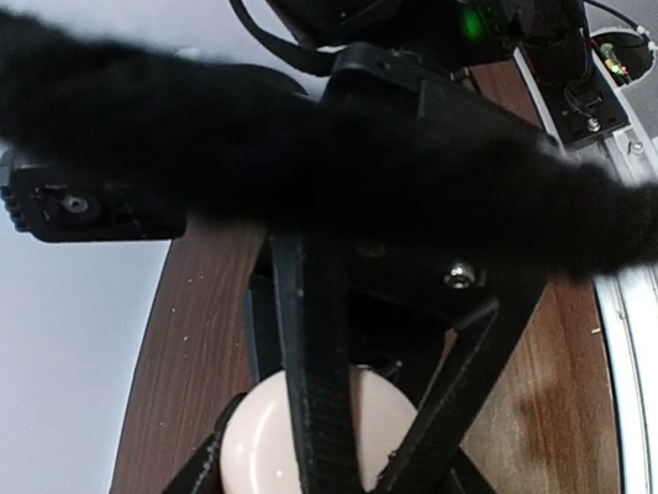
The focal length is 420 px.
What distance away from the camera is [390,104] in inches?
3.43

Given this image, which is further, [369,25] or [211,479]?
[369,25]

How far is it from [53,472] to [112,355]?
243mm

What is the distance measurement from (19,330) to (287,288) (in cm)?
69.9

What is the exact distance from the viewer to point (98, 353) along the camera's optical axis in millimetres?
650

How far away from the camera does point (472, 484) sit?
0.068 m

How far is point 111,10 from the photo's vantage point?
21.21 inches

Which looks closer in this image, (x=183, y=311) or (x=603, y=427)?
(x=603, y=427)

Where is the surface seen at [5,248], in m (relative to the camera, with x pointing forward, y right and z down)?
(0.566, -0.555, 0.005)

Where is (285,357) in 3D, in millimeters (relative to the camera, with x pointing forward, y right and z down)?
(79, -8, 22)

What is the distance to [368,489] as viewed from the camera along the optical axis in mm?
72

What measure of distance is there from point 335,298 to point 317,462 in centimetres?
3.2

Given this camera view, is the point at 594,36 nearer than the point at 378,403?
No

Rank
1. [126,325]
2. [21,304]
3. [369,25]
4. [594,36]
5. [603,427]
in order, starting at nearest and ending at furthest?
[369,25], [603,427], [594,36], [21,304], [126,325]

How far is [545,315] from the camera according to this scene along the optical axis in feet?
0.933

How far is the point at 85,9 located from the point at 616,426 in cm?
84.8

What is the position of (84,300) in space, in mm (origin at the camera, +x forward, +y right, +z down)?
(661, -442, 98)

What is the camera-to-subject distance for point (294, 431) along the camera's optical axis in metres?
0.075

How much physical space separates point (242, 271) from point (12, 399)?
44.5 centimetres

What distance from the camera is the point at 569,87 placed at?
34.0 cm

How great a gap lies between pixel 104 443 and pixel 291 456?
0.714m

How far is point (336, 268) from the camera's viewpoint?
0.081 metres

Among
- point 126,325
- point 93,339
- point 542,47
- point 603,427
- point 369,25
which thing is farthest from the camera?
point 126,325
